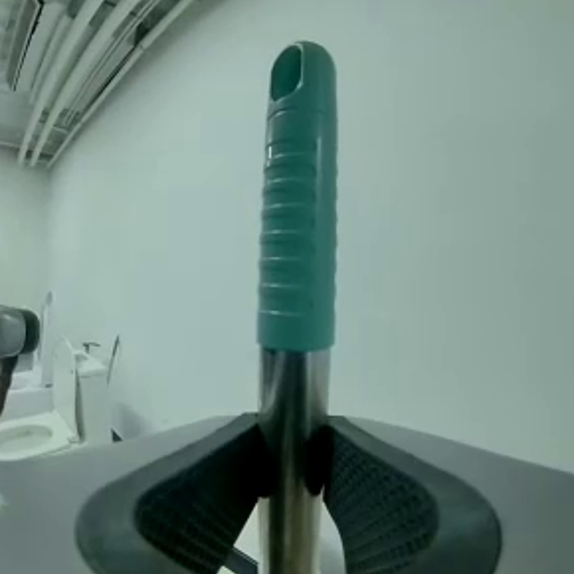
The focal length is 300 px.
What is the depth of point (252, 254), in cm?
92.6
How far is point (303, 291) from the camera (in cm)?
9.5
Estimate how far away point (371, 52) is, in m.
0.69
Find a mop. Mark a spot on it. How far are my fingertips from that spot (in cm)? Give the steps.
Where the fingertips would meet: at (278, 406), depth: about 10.7 cm
Mop: at (301, 202), depth: about 9.6 cm
Ahead = object depth - fingertip depth = 9.6 - 10.7 = -1.1 cm
Right of the fingertips: about 0.9 cm
Down from the fingertips: about -7.3 cm
Distance = sqrt(ahead^2 + right^2 + down^2) = sqrt((-1.1)^2 + 0.9^2 + (-7.3)^2) = 7.4 cm
